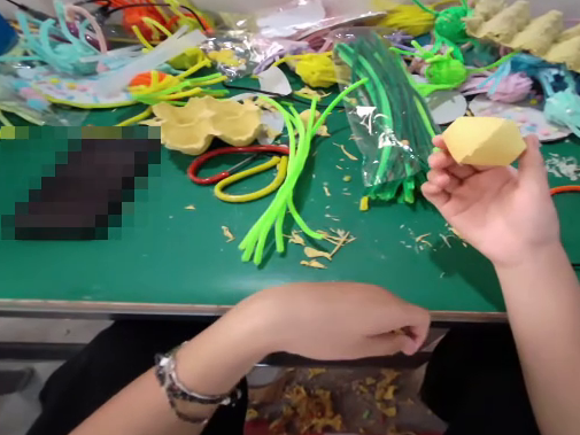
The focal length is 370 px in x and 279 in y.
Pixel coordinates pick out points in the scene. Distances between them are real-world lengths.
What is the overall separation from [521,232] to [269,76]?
1.347ft

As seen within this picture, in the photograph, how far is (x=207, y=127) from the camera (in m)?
0.417

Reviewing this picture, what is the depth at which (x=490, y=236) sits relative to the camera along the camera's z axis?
24.1 centimetres

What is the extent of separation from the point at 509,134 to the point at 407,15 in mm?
440

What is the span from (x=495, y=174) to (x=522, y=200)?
0.118 ft

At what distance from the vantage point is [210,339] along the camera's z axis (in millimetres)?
221

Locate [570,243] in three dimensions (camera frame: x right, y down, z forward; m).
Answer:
(0.272, 0.035, 0.324)

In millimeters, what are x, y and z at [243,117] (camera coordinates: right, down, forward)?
(-50, -150, 426)

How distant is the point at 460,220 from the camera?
26.0cm

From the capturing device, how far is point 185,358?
0.225 metres

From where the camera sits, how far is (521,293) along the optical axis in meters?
0.239

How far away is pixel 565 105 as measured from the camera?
0.387 meters

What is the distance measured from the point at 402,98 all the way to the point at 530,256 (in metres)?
0.267

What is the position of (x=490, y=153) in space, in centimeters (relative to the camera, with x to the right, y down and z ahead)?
(11.6, -4.8, 19.5)

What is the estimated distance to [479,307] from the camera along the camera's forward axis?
0.956 ft

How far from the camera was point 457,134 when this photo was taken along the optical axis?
0.205 metres
